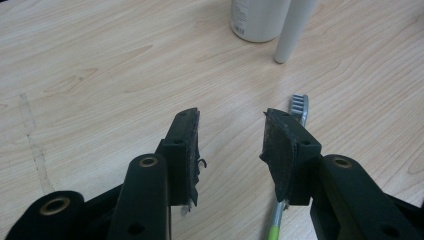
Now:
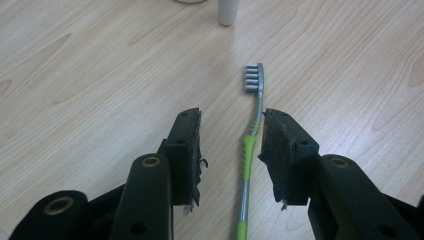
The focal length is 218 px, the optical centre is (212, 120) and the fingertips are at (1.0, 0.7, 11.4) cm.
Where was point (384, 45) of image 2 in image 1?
[418, 104]
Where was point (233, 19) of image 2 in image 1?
[286, 59]
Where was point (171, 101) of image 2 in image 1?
[224, 110]
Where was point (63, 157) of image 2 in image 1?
[120, 135]
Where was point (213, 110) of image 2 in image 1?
[257, 126]
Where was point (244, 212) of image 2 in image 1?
[277, 220]
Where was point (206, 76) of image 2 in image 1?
[256, 97]
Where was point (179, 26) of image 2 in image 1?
[240, 56]
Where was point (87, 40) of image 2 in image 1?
[164, 52]
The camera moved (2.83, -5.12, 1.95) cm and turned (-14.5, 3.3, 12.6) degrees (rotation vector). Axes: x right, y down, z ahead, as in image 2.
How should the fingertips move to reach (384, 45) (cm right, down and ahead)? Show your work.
Match in image 1: (418, 104)
Lens distortion: small
Without the rotation = (418, 104) rotated by (14.5, -3.3, -12.6) degrees = (396, 3)
Disparity in y = 3 − 45 = -42 px
Pixels from centre = 3 − 120 = -117 px
Depth = (focal length × move down − pixels from centre × move ahead) / disparity = (218 × (-5.12) − (-117) × 1.95) / (-42) = (-1116.16 − (-228.15)) / (-42) = -888.01 / (-42) = 21.1 cm
Right of the camera ≈ 16.9 cm
Down from the camera ≈ -7.4 cm
From the fingertips = (right, down, depth) − fingertips = (16.9, -7.4, 21.1) − (1.0, 0.7, 11.4) = (15.9, -8.1, 9.7) cm
Would the fingertips close on that exact spot? no
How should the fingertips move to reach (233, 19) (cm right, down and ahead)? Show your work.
Match in image 1: (286, 59)
Lens distortion: small
Without the rotation = (286, 59) rotated by (14.5, -3.3, -12.6) degrees = (257, -20)
Disparity in y = -20 − 19 = -39 px
Pixels from centre = -20 − 120 = -140 px
Depth = (focal length × move down − pixels from centre × move ahead) / disparity = (218 × (-5.12) − (-140) × 1.95) / (-39) = (-1116.16 − (-273)) / (-39) = -843.16 / (-39) = 21.6 cm
Right of the camera = (x − centre x) × depth / focal length = (233 − 212) × 21.6 / 218 = 2.1 cm
Down from the camera = (y − centre y) × depth / focal length = (19 − 120) × 21.6 / 218 = -10.0 cm
From the fingertips = (right, down, depth) − fingertips = (2.1, -10.0, 21.6) − (1.0, 0.7, 11.4) = (1.1, -10.7, 10.2) cm
Would the fingertips close on that exact spot? no
